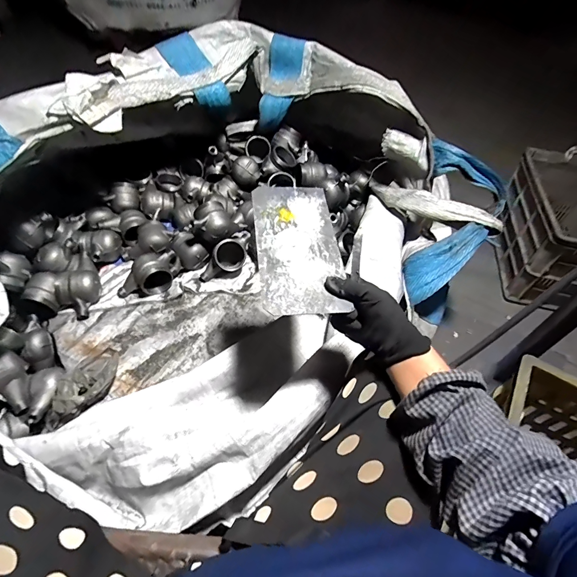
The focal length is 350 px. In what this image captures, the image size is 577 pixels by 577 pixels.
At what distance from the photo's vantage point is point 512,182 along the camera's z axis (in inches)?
45.05

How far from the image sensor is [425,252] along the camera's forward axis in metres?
0.712

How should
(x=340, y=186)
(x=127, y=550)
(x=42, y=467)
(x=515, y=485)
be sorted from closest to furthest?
1. (x=515, y=485)
2. (x=127, y=550)
3. (x=42, y=467)
4. (x=340, y=186)

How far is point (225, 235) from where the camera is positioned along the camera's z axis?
0.860 meters

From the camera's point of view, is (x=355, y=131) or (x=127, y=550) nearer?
(x=127, y=550)

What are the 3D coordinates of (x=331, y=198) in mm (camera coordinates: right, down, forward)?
(116, -240, 936)

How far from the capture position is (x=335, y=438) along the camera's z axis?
0.433 m

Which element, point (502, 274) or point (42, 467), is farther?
point (502, 274)

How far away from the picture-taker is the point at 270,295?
0.460 m

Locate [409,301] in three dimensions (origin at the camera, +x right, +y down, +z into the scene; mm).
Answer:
(250, 26, 723)

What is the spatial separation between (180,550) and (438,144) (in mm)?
847

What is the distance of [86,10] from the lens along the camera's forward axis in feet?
6.453

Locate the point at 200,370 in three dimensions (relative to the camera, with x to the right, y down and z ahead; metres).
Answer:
(-0.151, 0.141, 0.602)

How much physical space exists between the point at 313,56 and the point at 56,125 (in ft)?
2.137

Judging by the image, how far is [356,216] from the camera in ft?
3.234

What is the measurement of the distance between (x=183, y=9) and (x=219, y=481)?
2.503 metres

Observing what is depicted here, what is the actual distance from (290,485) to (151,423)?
23.7 cm

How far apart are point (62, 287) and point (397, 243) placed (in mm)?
757

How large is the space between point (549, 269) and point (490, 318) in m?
0.206

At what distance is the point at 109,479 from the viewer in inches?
20.60

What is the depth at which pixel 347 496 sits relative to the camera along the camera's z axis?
1.248 feet

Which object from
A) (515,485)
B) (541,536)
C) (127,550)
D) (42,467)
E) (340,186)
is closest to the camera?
(541,536)
